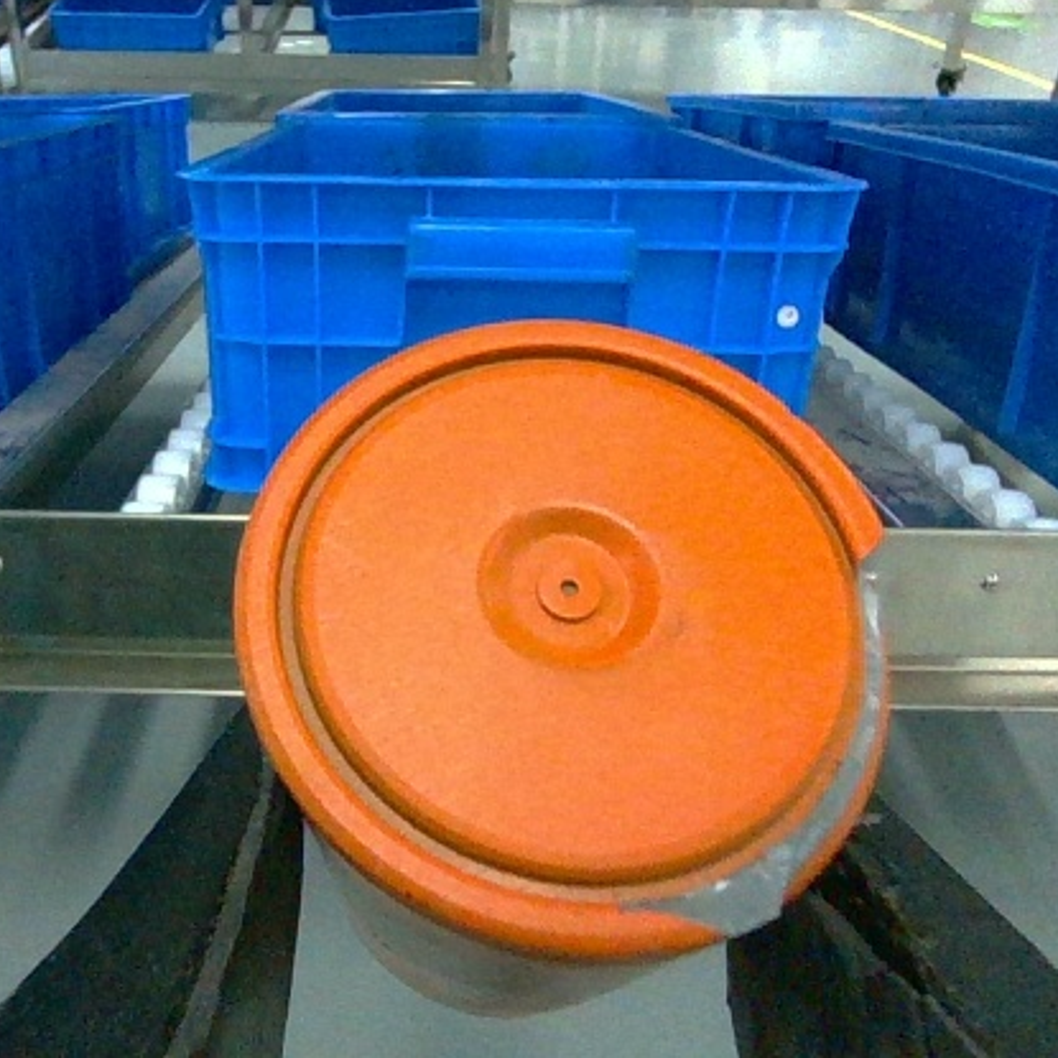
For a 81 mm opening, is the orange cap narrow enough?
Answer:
yes
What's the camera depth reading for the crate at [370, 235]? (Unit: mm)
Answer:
472 mm
